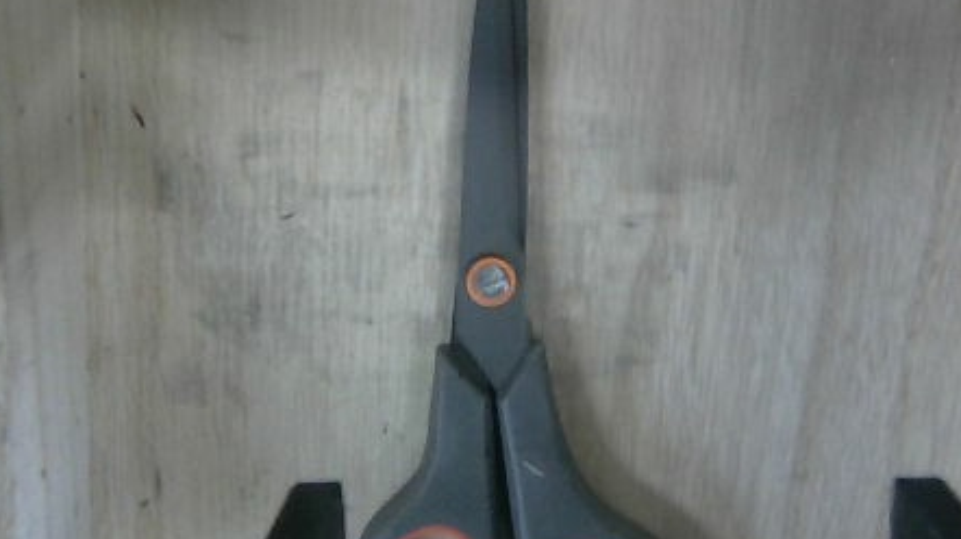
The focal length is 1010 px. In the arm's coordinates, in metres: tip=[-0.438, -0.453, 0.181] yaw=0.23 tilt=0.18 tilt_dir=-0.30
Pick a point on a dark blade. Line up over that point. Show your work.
Dark blade: pixel (492, 333)
Spot straight below the gripper: (550, 368)
Offset right in the image ≈ -0.012 m
Offset up in the image ≈ 0.008 m
Image right, in the arm's axes = (cos(yaw), sin(yaw)) = (cos(0.23), sin(0.23)) = (0.974, 0.228)
Image up, in the arm's axes = (-sin(yaw), cos(yaw)) = (-0.228, 0.974)
Move = offset right × image right + offset up × image up = -0.012 × (0.974, 0.228) + 0.008 × (-0.228, 0.974) = (-0.014, 0.005) m
Target = tip + move = (-0.438, -0.453) + (-0.014, 0.005) = (-0.452, -0.448) m
Distance to move = √((-0.014)² + 0.005²) = 0.015 m
Lined up before the move (within 0.02 m)? 0.015 < 0.02, so yes
